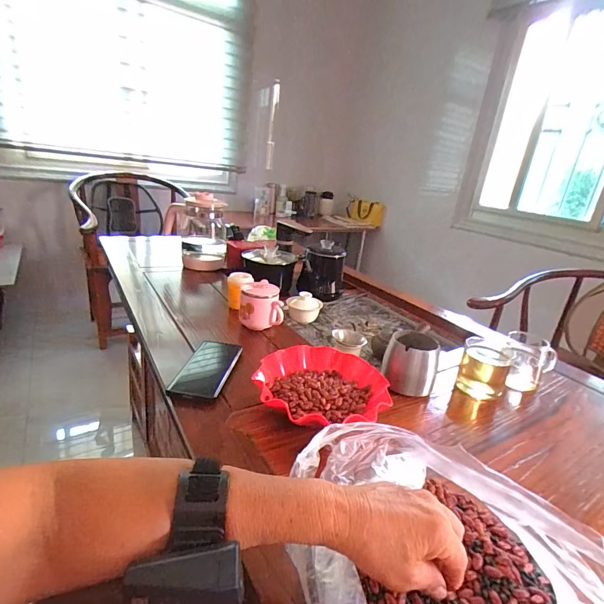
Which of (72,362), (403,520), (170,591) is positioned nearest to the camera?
(170,591)

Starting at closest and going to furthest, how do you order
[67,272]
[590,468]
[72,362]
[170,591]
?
[170,591], [590,468], [72,362], [67,272]

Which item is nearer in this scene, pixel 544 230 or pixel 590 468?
pixel 590 468

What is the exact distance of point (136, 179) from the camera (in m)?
2.051

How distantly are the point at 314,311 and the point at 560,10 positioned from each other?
5.397ft

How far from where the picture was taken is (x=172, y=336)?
146.3 centimetres

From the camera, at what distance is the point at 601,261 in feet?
5.163

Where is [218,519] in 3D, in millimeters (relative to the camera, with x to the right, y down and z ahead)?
(-58, 153, 255)

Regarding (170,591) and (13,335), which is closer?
(170,591)

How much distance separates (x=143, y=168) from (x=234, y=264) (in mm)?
1319

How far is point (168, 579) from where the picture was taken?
0.217 m

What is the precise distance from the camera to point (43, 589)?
0.238m

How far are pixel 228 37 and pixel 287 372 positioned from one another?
6.526 ft

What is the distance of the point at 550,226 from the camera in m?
1.763

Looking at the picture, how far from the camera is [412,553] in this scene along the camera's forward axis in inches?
10.00

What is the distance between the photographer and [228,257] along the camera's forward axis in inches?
44.38

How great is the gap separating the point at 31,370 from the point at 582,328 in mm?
2391

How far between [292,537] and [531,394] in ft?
1.829

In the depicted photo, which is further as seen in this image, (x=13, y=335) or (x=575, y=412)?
(x=13, y=335)

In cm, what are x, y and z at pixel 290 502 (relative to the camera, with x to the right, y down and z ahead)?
(-0.9, 14.5, 26.3)

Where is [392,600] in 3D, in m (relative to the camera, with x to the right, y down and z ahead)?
(0.072, 0.238, 0.290)

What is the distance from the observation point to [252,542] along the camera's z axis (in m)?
0.258

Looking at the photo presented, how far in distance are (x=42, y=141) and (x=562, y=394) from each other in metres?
2.228
